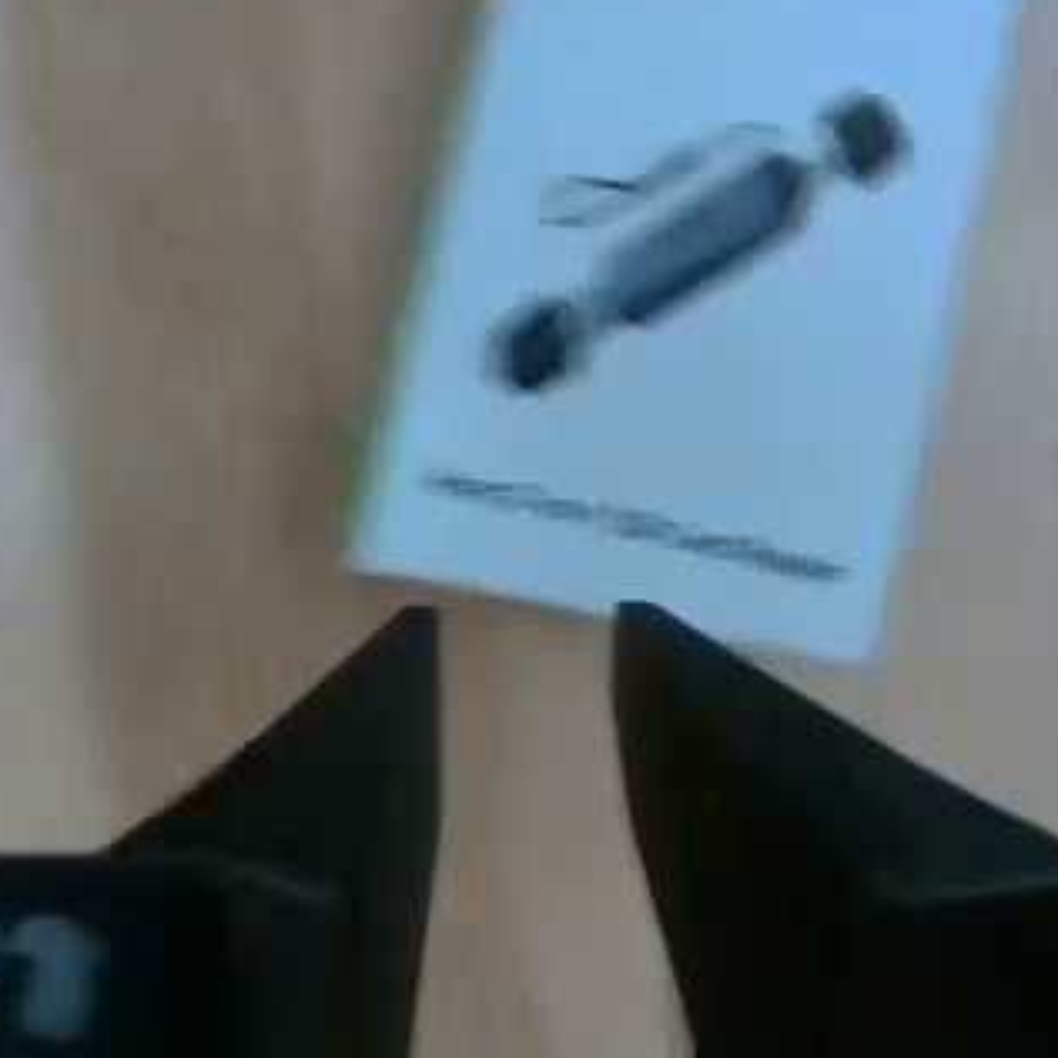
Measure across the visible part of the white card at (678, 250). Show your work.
Physical size ≈ 8.7 cm
Edge pixels: (436, 193), (947, 315)
Apparent size = √((947 - 436)² + (315 - 193)²) = 525 px
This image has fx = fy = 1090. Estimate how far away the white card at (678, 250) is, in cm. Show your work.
Depth = focal length · physical size / apparent size = 1090 · 8.7 / 525 = 18.1 cm
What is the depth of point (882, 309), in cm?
17.6
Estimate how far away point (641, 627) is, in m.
0.10
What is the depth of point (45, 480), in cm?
17.4
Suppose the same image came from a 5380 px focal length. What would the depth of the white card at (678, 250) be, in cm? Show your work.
Depth = focal length · physical size / apparent size = 5380 · 8.7 / 525 = 89.2 cm
